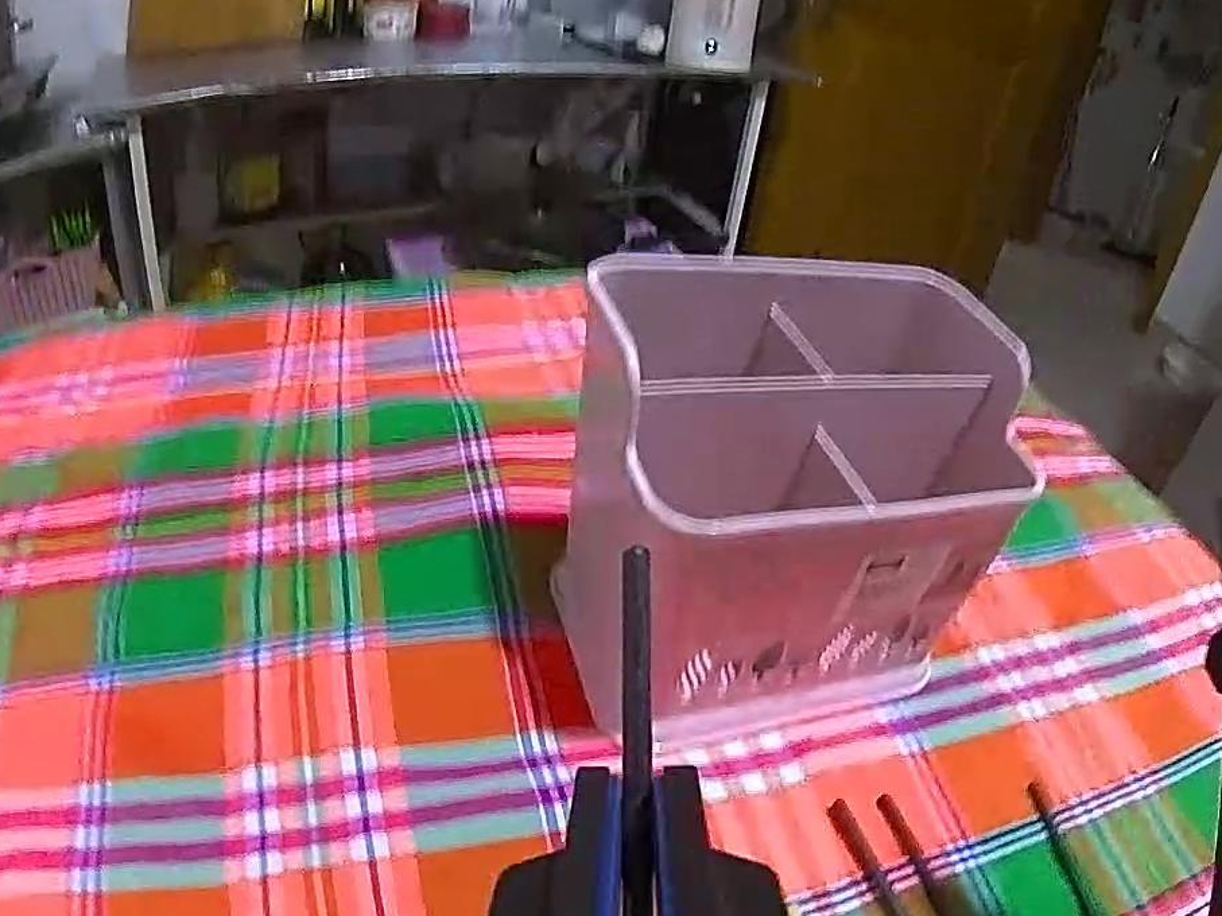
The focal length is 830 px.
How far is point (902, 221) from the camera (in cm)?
171.3
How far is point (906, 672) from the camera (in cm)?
32.9
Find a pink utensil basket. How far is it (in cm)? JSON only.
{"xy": [819, 470], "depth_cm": 27.0}
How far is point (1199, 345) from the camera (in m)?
2.447
